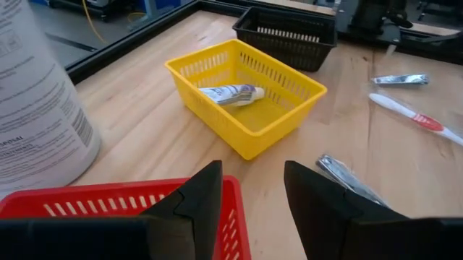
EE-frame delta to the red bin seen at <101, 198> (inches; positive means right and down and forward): -4, 2, 1
